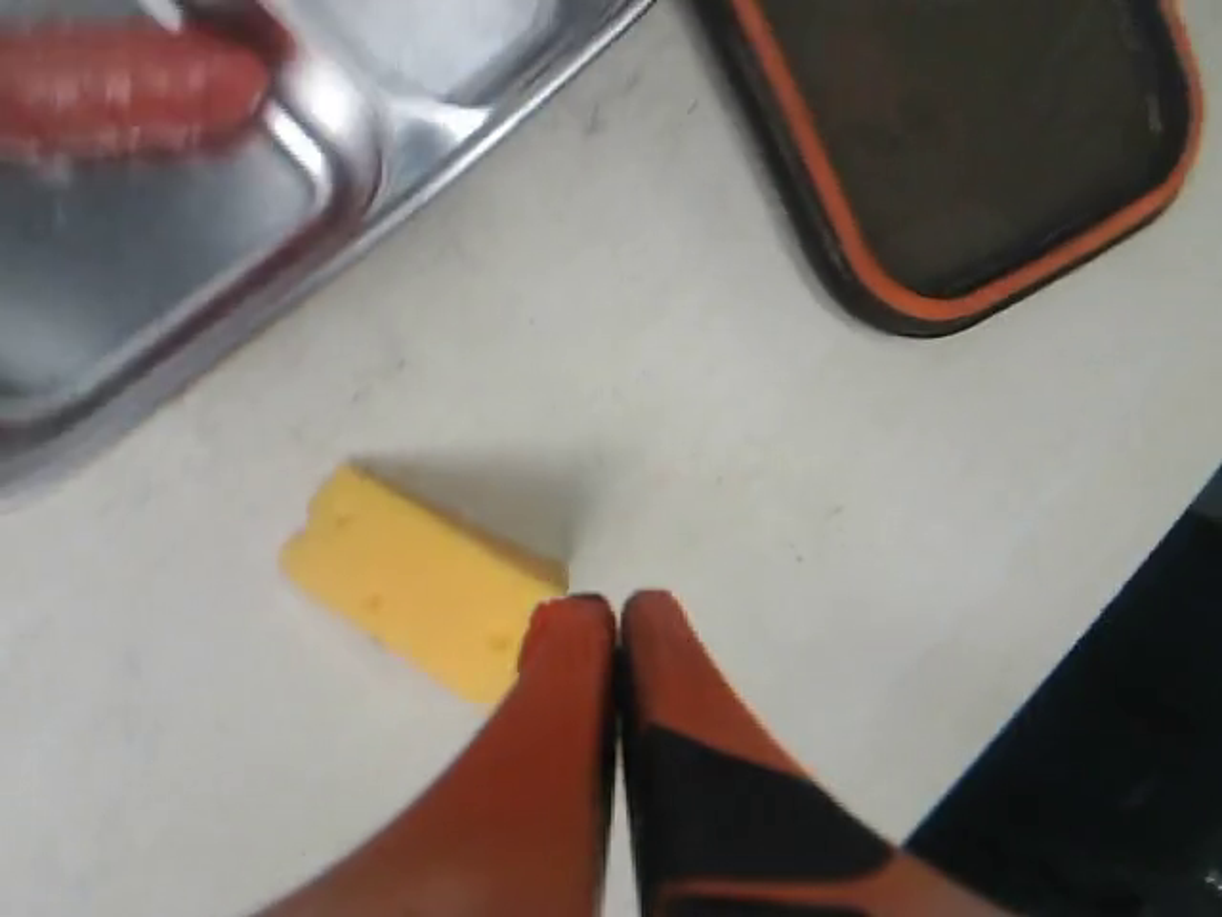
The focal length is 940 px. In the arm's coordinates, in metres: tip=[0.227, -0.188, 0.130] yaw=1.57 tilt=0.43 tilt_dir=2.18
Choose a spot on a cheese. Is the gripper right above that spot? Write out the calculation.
Cheese: pixel (443, 593)
Spot straight below the gripper: (433, 483)
Gap right in the image ≈ -0.002 m
Gap up in the image ≈ -0.021 m
Image right, in the arm's axes = (cos(yaw), sin(yaw)) = (cos(1.57), sin(1.57)) = (0.001, 1.000)
Image up, in the arm's axes = (-sin(yaw), cos(yaw)) = (-1.000, 0.001)
Move = gap right × image right + gap up × image up = -0.002 × (0.001, 1.000) + (-0.021) × (-1.000, 0.001) = (0.021, -0.002) m
New position = tip + move = (0.227, -0.188) + (0.021, -0.002) = (0.248, -0.190) m
Length of the move = √(0.021² + (-0.002)²) = 0.021 m
Lined up (within 0.02 m)? 0.021 ≥ 0.02, so no
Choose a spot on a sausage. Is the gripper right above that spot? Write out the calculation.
Sausage: pixel (125, 86)
Spot straight below the gripper: (433, 483)
Gap right in the image ≈ -0.064 m
Gap up in the image ≈ 0.091 m
Image right, in the arm's axes = (cos(yaw), sin(yaw)) = (cos(1.57), sin(1.57)) = (0.001, 1.000)
Image up, in the arm's axes = (-sin(yaw), cos(yaw)) = (-1.000, 0.001)
Move = gap right × image right + gap up × image up = -0.064 × (0.001, 1.000) + 0.091 × (-1.000, 0.001) = (-0.091, -0.064) m
New position = tip + move = (0.227, -0.188) + (-0.091, -0.064) = (0.136, -0.252) m
Length of the move = √((-0.091)² + (-0.064)²) = 0.111 m
Lined up (within 0.02 m)? 0.111 ≥ 0.02, so no
